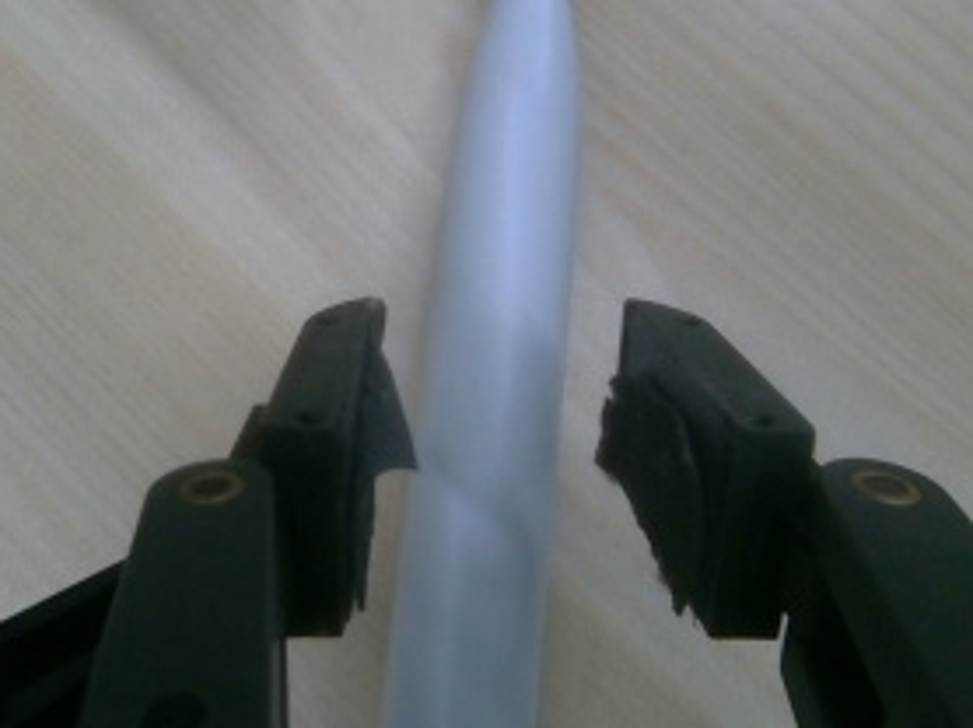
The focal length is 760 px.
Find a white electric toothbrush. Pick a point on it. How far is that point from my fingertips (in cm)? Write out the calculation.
Where the fingertips would meet: pixel (489, 352), depth ≈ 11.2 cm
White electric toothbrush: pixel (474, 561), depth ≈ 11.6 cm
Ahead = object depth - fingertip depth = 11.6 - 11.2 = 0.4 cm
Right of the fingertips ≈ -0.2 cm
Down from the fingertips ≈ 3.2 cm
Distance = sqrt(ahead^2 + right^2 + down^2) = sqrt(0.4^2 + (-0.2)^2 + 3.2^2) = 3.2 cm
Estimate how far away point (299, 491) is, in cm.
7.0
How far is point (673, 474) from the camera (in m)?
0.08
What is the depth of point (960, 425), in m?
0.15
